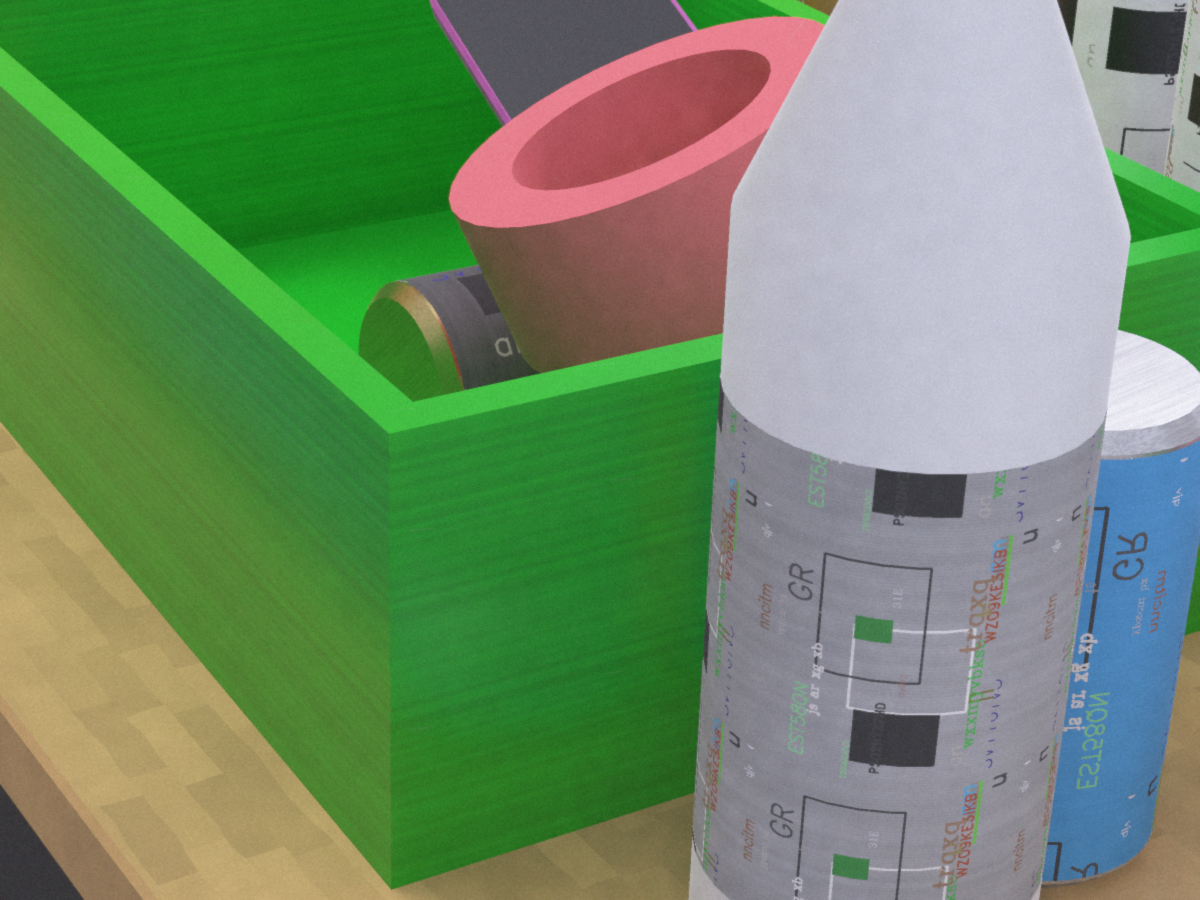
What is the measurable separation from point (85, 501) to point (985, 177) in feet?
1.219

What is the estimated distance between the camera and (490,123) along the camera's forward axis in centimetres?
96.6

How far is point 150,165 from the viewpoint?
89.9 centimetres

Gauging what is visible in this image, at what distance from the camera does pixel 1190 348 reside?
0.664 metres

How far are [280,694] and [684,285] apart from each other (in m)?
0.145

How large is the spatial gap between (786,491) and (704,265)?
0.572 ft

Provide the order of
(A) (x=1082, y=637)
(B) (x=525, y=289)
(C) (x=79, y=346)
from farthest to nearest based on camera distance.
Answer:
(C) (x=79, y=346)
(B) (x=525, y=289)
(A) (x=1082, y=637)

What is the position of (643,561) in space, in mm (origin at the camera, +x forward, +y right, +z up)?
(595, 10, -26)

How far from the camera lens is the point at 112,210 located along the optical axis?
669 millimetres

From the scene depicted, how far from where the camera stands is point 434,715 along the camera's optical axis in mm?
581

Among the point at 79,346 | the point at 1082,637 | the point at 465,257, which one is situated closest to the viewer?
the point at 1082,637

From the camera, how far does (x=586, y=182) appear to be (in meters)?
0.726

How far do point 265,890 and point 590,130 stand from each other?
246 mm

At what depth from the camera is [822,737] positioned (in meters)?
0.499

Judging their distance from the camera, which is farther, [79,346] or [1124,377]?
[79,346]

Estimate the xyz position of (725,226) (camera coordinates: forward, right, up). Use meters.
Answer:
(0.644, 0.032, 0.057)

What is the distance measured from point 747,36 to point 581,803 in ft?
0.743

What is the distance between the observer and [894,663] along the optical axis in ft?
1.597

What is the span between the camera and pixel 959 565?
0.477 metres

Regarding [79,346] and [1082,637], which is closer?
[1082,637]

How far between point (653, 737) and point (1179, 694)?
6.19 inches

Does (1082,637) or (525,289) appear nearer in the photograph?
(1082,637)

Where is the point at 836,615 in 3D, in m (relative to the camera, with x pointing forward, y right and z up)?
(0.486, 0.045, -0.032)
